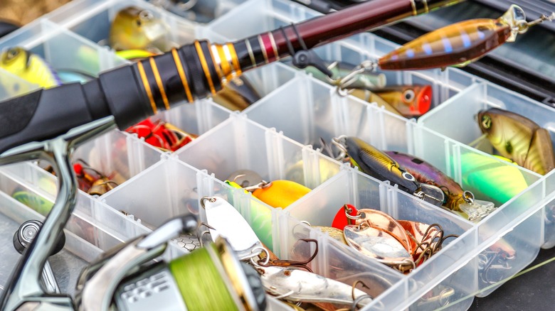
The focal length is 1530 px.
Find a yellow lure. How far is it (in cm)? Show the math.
Position in the image: (281, 193)
Opposite edges: (253, 195), (309, 189)
Size in the image = √((309 − 253)² + (195 − 189)²) = 56 px
Real size ≈ 2.5 cm
Distance = focal length × real size ÷ size in the image = 1530 × 2.5 ÷ 56 = 68.3 cm
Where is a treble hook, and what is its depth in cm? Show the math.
Position in the image: (291, 262)
Opposite edges: (258, 265), (317, 253)
Size in the image = √((317 − 258)² + (265 − 253)²) = 60 px
Real size ≈ 2.5 cm
Distance = focal length × real size ÷ size in the image = 1530 × 2.5 ÷ 60 = 63.8 cm
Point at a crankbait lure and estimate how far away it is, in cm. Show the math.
Position in the image: (386, 168)
Opposite edges: (334, 138), (442, 202)
Size in the image = √((442 − 334)² + (202 − 138)²) = 126 px
Real size ≈ 5.5 cm
Distance = focal length × real size ÷ size in the image = 1530 × 5.5 ÷ 126 = 66.8 cm
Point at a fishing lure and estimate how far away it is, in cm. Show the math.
Position in the image: (460, 42)
Opposite edges: (378, 66), (553, 13)
Size in the image = √((553 − 378)² + (66 − 13)²) = 183 px
Real size ≈ 7.7 cm
Distance = focal length × real size ÷ size in the image = 1530 × 7.7 ÷ 183 = 64.4 cm
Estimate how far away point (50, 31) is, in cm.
80.3
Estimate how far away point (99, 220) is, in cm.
67.1
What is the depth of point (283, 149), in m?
0.711
